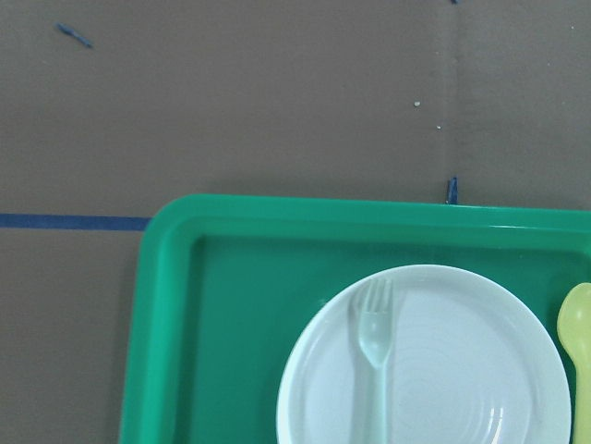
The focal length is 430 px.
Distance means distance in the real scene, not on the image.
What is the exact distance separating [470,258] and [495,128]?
8.8 cm

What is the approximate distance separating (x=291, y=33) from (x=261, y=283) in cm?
16.1

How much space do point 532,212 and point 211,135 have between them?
7.77 inches

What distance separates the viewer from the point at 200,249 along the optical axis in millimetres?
262

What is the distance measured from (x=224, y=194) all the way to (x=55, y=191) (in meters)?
0.109

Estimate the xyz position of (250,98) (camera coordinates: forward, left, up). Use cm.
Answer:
(27.2, 2.8, 7.9)

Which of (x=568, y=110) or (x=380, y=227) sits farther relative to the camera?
(x=568, y=110)

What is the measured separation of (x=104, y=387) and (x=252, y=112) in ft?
0.621

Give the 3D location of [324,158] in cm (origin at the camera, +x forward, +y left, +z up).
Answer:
(27.2, -1.8, 4.1)

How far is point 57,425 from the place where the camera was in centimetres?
25.0

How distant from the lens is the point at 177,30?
0.271 m

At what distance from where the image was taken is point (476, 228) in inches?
9.79

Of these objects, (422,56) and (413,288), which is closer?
(413,288)

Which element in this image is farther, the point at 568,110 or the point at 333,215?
the point at 568,110

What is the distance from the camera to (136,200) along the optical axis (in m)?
0.265

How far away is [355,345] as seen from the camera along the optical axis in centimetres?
25.3

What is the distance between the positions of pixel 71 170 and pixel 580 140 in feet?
1.077

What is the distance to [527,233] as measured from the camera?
0.255m

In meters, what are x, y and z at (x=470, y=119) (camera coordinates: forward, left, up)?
(0.281, -0.115, 0.068)

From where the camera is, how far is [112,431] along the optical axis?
9.97 inches

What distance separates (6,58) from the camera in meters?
0.265
